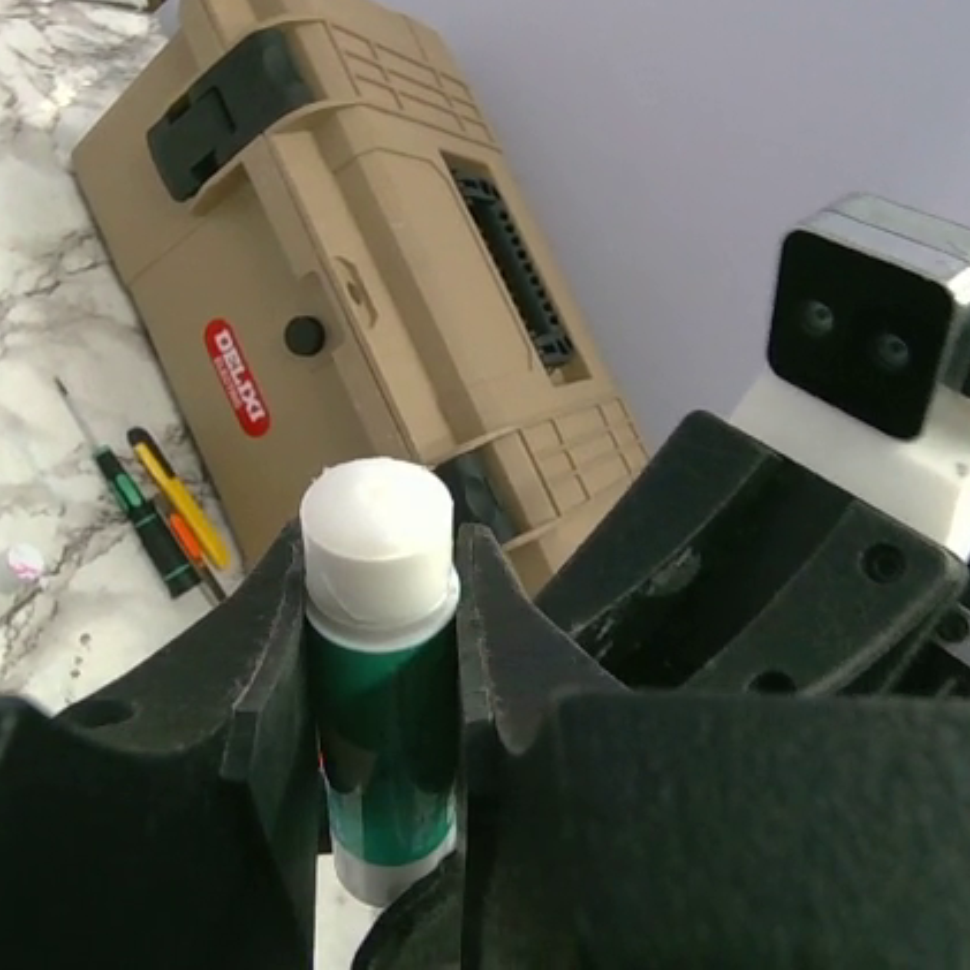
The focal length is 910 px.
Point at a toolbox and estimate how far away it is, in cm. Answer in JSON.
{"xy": [328, 249], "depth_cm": 48.7}
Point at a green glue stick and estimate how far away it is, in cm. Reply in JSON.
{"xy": [374, 514], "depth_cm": 10.1}
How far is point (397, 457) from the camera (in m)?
0.479
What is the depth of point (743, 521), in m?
0.196
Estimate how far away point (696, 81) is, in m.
0.659
